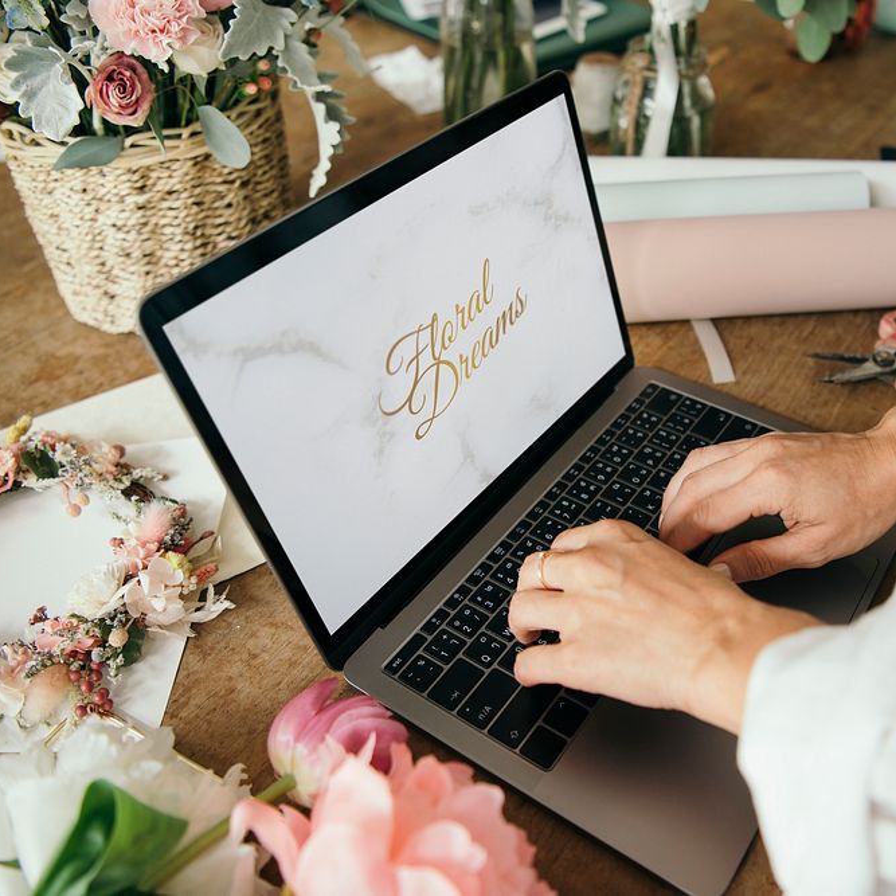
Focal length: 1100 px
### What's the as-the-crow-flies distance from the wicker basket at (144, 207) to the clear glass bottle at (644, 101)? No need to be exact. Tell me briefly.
Straight line: 44cm.

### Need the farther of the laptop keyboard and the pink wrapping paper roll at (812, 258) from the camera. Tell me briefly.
It would be the pink wrapping paper roll.

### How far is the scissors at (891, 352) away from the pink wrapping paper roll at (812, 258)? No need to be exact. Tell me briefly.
Best guess: 9cm.

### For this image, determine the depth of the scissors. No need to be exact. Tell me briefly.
Roughly 83cm from the viewpoint.

